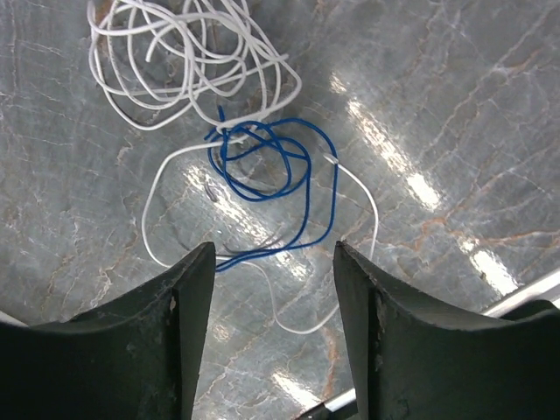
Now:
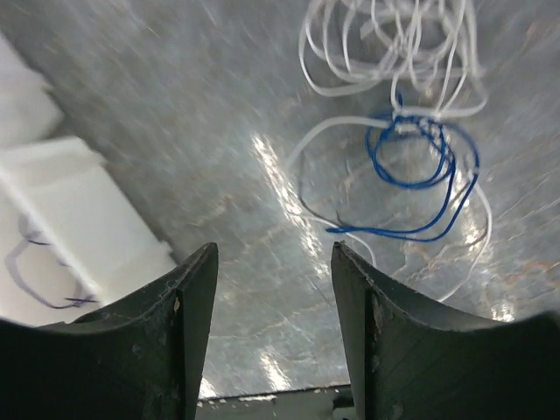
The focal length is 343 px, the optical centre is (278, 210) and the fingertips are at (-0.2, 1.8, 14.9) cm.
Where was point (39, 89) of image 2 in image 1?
out of view
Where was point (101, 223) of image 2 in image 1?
out of view
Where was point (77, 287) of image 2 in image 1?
out of view
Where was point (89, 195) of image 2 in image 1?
out of view
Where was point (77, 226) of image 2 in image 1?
out of view
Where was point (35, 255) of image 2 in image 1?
out of view
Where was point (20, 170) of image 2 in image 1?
out of view
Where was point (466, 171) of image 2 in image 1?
[325, 157]
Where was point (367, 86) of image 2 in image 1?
[182, 110]
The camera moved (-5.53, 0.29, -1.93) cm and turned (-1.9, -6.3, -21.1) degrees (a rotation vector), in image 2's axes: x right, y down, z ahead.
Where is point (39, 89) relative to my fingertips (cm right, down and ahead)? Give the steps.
In image 1: out of view, so can't triangulate
Estimated depth ≈ 26.0 cm
Right of the camera ≈ -18.4 cm
Down from the camera ≈ -9.3 cm
From the fingertips = (right, down, depth) - fingertips = (-18.4, -9.3, 26.0) - (-0.2, 1.8, 14.9) = (-18.2, -11.1, 11.1) cm
Between the fingers? no
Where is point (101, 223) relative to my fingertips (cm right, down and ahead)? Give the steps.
In image 1: out of view, so can't triangulate
Estimated depth ≈ 24.8 cm
Right of the camera = (x - centre x) × depth / focal length = (101 - 278) × 24.8 / 343 = -12.8 cm
Down from the camera = (y - centre y) × depth / focal length = (223 - 210) × 24.8 / 343 = 0.9 cm
From the fingertips = (right, down, depth) - fingertips = (-12.8, 0.9, 24.8) - (-0.2, 1.8, 14.9) = (-12.6, -0.9, 9.9) cm
Between the fingers? no
